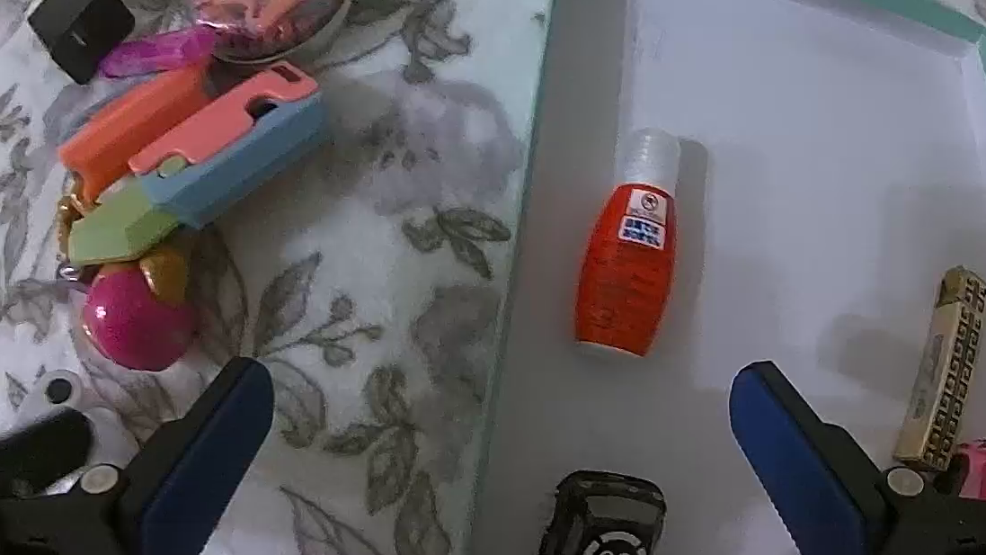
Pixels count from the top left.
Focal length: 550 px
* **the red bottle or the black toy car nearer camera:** The black toy car
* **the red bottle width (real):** 1.0 inches
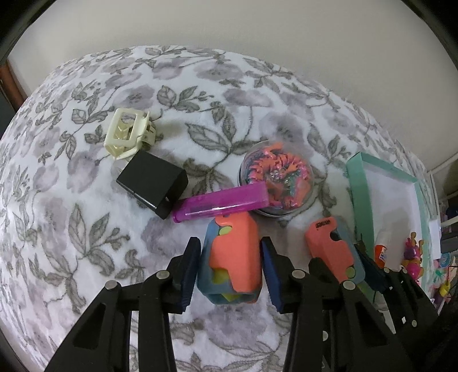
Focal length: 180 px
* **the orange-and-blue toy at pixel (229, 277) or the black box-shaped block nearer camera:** The orange-and-blue toy
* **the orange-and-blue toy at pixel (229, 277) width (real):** 1.5 inches
